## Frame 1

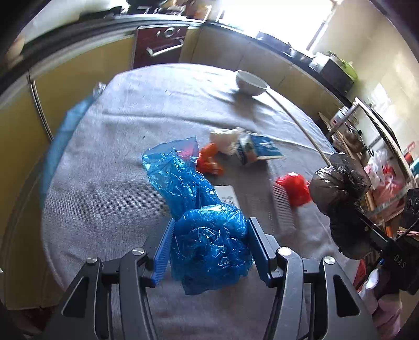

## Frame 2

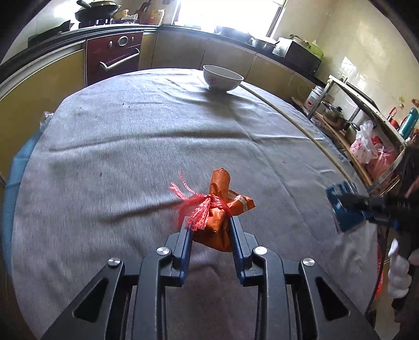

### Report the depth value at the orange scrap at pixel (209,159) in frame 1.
238 millimeters

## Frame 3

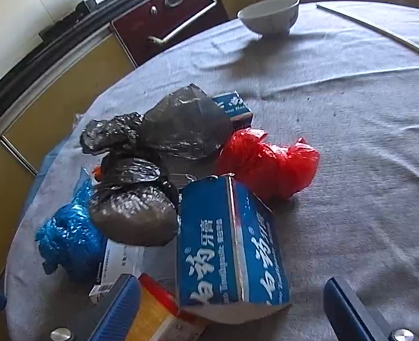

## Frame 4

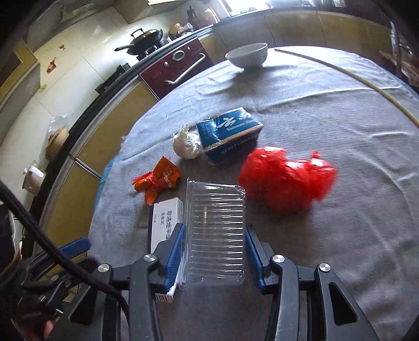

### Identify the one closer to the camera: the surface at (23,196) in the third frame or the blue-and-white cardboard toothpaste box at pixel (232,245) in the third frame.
the blue-and-white cardboard toothpaste box at pixel (232,245) in the third frame

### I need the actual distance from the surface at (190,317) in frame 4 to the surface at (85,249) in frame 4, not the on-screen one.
149 millimeters

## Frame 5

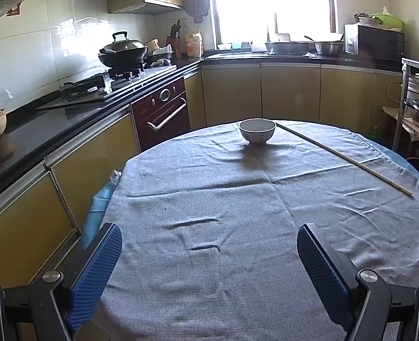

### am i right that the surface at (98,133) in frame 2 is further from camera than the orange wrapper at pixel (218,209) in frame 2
yep

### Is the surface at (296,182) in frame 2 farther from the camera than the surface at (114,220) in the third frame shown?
yep

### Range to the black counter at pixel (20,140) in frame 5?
544 millimeters

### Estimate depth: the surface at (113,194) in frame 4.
312 millimeters

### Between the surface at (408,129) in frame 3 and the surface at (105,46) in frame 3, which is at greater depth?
the surface at (105,46) in frame 3

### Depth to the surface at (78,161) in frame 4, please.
390 millimeters

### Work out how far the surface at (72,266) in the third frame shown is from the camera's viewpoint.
223 millimeters

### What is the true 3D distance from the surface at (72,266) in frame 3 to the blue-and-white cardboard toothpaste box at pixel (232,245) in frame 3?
158 millimeters

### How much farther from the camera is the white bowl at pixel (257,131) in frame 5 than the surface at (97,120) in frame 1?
460 millimeters

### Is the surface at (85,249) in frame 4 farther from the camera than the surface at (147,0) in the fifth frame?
nope

